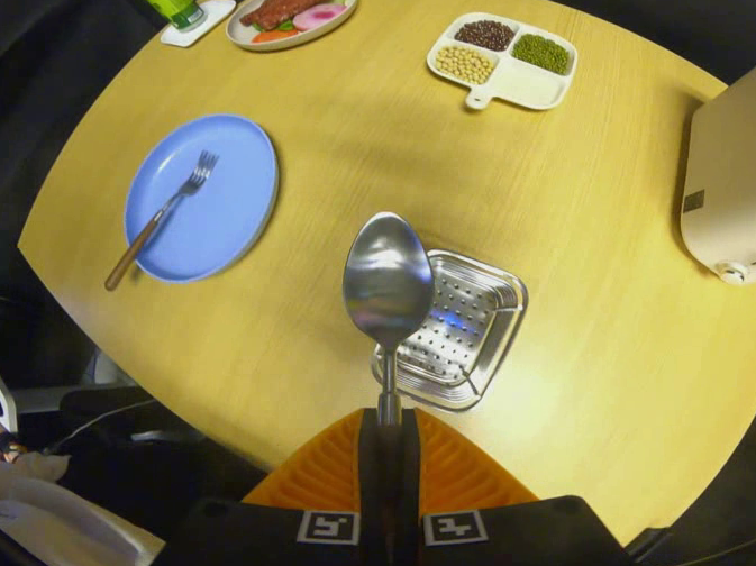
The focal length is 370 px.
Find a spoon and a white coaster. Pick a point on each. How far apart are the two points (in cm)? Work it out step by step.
Spoon: at (389, 286), depth ≈ 14.3 cm
White coaster: at (174, 39), depth ≈ 42.7 cm
Difference across the image ≈ 61.3 cm
Depth difference = 42.7 − 14.3 = 28.4 cm
Distance = √(difference across the image² + depth difference²) = √(61.3² + 28.4²) = 67.6 cm
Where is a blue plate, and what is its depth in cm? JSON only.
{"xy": [209, 230], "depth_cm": 34.5}
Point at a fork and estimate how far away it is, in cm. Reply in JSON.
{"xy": [193, 182], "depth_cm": 35.7}
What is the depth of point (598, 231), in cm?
31.1
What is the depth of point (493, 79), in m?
0.332
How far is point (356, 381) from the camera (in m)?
0.310
